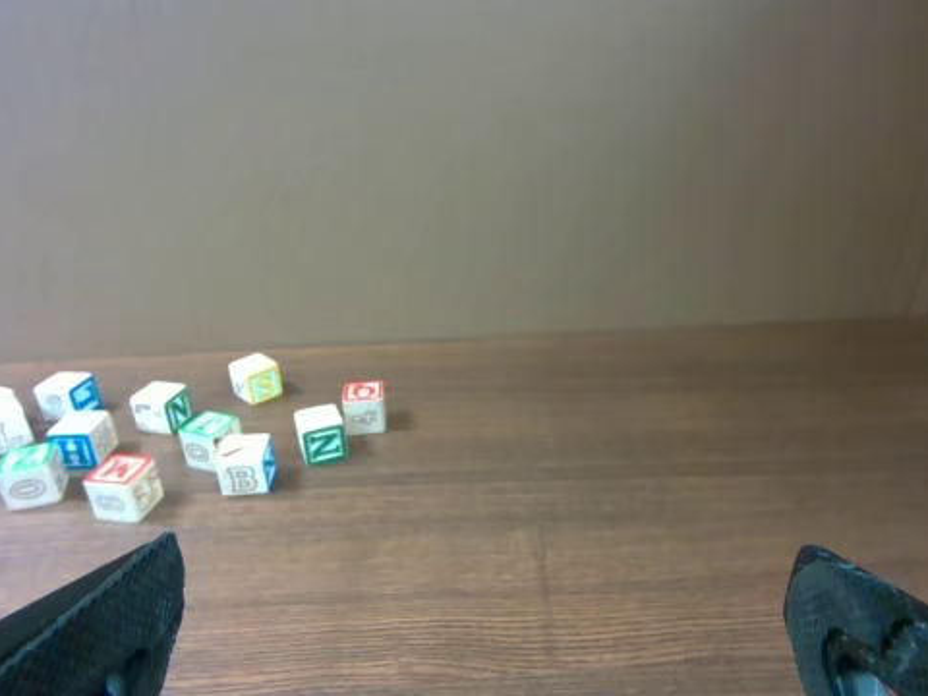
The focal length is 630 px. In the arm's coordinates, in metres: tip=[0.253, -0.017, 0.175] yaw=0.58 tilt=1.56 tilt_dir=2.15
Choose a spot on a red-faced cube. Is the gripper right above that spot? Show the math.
Red-faced cube: pixel (124, 486)
Spot straight below the gripper: below the picture
Gap right in the picture ≈ -0.225 m
Gap up in the picture ≈ 0.237 m
Picture right, in the arm's axes = (cos(yaw), sin(yaw)) = (cos(0.58), sin(0.58)) = (0.836, 0.548)
Picture up, in the arm's axes = (-sin(yaw), cos(yaw)) = (-0.548, 0.836)
Move = gap right * picture right + gap up * picture up = -0.225 * (0.836, 0.548) + 0.237 * (-0.548, 0.836) = (-0.318, 0.075) m
Goal = tip + move = (0.253, -0.017) + (-0.318, 0.075) = (-0.065, 0.058) m
Length of the move = sqrt((-0.318)^2 + 0.075^2) = 0.327 m
Lined up (within 0.02 m)? 0.327 >= 0.02, so no
